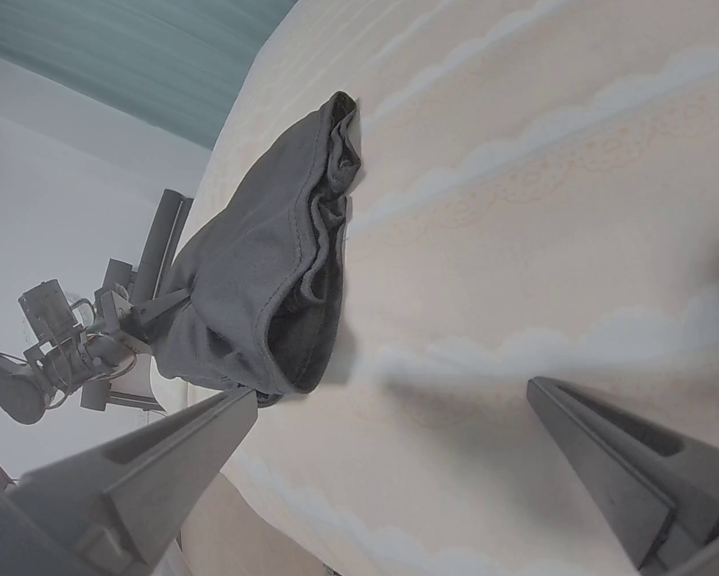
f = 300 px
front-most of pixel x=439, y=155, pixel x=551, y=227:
pixel x=551, y=227
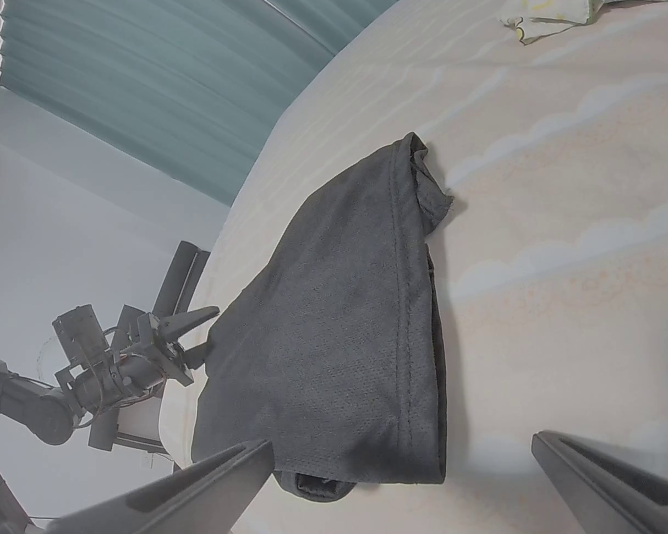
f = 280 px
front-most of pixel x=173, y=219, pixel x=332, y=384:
pixel x=332, y=384
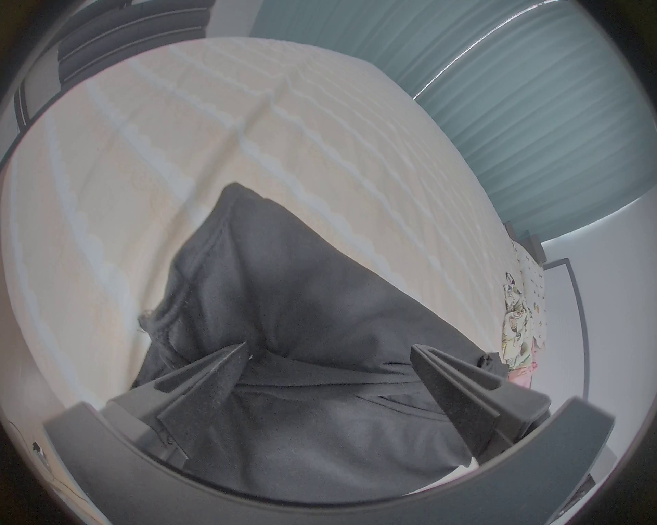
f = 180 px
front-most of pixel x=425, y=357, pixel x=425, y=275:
pixel x=425, y=357
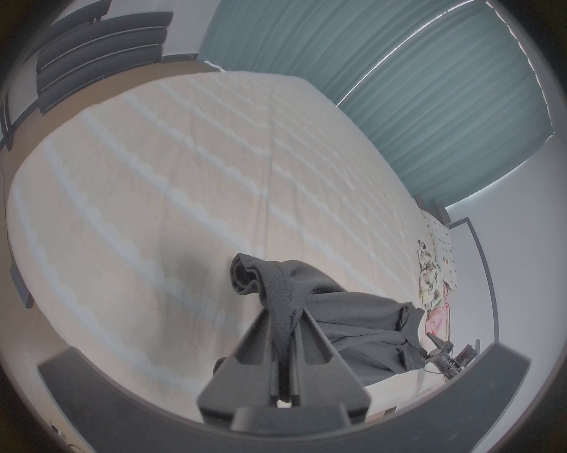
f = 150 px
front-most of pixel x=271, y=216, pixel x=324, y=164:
pixel x=271, y=216
